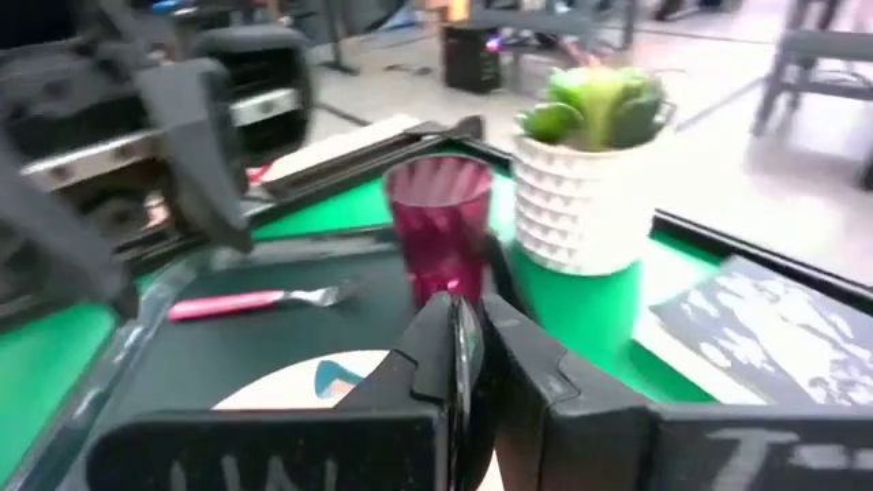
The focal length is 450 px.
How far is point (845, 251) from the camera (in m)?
1.617
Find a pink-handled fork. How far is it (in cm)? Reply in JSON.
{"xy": [253, 300], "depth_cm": 40.6}
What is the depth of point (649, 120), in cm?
35.1
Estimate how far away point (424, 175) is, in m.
0.388
